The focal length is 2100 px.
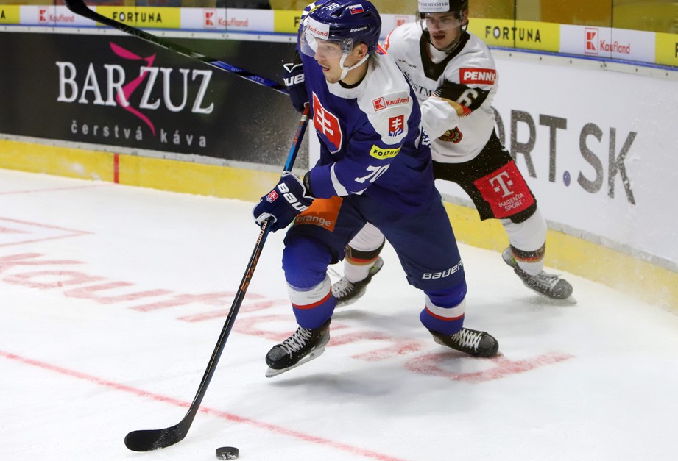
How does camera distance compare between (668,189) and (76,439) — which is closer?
(76,439)

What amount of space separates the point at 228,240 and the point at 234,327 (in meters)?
2.85

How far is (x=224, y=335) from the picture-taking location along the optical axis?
17.9 feet

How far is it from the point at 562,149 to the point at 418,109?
317 cm

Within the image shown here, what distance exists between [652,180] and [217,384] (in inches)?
96.3

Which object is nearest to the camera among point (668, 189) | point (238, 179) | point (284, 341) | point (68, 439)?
point (68, 439)

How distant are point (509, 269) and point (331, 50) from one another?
3.98 metres

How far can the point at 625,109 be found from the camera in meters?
8.19

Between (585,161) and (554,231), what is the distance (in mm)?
591

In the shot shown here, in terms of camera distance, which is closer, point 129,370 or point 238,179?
point 129,370

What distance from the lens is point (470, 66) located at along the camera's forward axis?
706 centimetres

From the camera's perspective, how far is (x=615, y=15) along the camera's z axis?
8766 millimetres

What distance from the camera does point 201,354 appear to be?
6.51m

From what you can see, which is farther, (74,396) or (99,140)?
(99,140)

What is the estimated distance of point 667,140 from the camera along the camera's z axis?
7.58 m

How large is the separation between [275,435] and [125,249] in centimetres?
446

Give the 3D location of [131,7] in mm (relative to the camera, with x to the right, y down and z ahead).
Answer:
(-1289, -1385, 13025)

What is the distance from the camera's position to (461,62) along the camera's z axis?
710cm

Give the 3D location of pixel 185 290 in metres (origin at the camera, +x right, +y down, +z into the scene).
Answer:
(-0.60, 0.23, 8.17)

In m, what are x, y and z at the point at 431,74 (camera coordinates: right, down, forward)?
(0.33, -0.55, 7.39)

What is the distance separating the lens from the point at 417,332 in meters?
7.21

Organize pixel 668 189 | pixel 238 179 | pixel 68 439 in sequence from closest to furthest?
pixel 68 439
pixel 668 189
pixel 238 179

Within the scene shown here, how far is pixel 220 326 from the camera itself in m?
7.18
